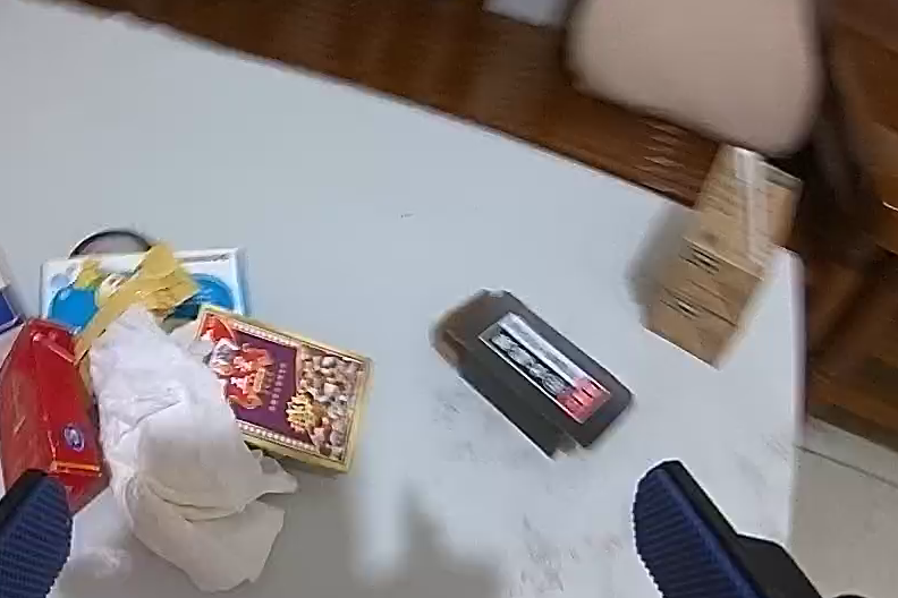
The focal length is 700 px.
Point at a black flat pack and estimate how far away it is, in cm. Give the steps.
Position in the image: (533, 369)
Edges: (494, 408), (562, 334)
Apparent size = √((562 − 494)² + (408 − 334)²) = 100 px
Actual size ≈ 5.6 cm
Distance = focal length × actual size / apparent size = 700 × 5.6 / 100 = 39.2 cm
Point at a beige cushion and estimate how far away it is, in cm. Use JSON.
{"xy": [697, 30], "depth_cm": 96.6}
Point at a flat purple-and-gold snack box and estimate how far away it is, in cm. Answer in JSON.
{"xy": [295, 392], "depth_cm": 32.7}
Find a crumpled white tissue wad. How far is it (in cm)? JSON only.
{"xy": [187, 460], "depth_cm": 29.6}
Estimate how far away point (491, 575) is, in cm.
30.3
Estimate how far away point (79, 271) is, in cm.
36.2
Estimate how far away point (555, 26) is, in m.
1.267
